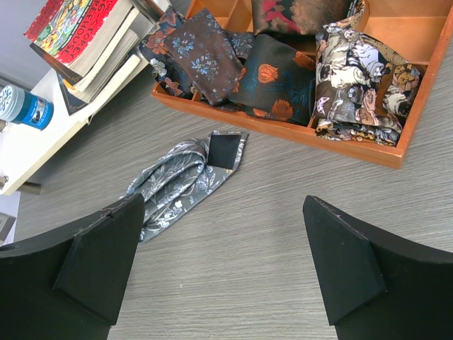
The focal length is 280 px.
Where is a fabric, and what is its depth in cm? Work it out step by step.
Position in the image: (197, 166)
Edges: (167, 154), (202, 199)
Size in pixels = sqrt((202 - 167)^2 + (199 - 154)^2) = 57 px
Actual size ≈ 8.0 cm
Distance from the camera = focal length * actual size / size in pixels = 280 * 8.0 / 57 = 39.3 cm
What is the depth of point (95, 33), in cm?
37.5
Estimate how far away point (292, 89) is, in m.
0.276
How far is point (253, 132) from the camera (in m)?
0.370
